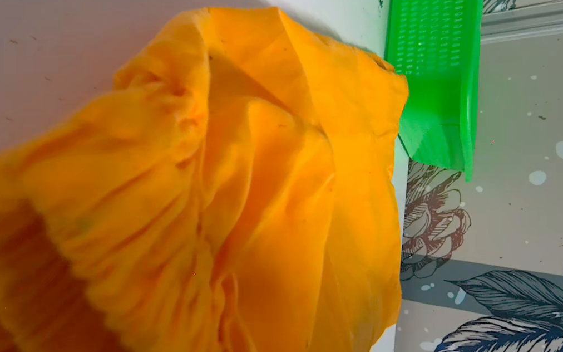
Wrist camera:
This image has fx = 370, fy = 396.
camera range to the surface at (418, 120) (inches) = 21
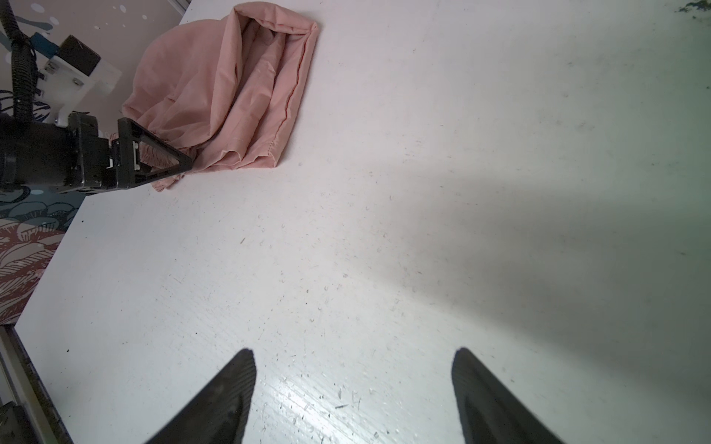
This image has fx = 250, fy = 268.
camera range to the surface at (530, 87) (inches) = 8
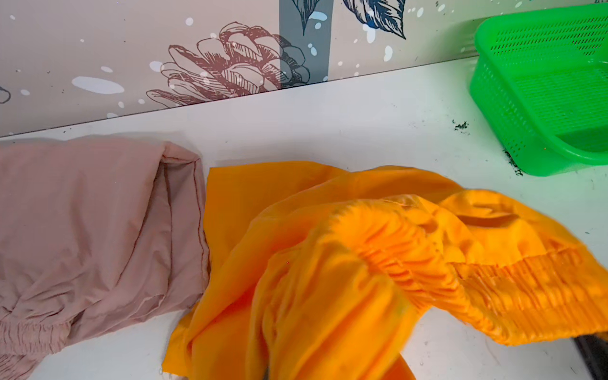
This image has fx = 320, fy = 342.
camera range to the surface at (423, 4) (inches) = 21
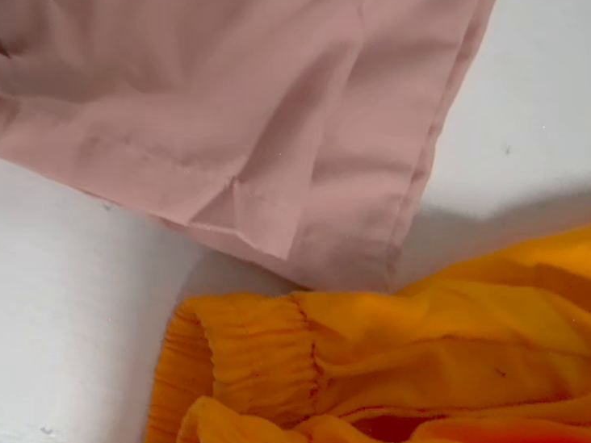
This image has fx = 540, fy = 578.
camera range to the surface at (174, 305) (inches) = 8
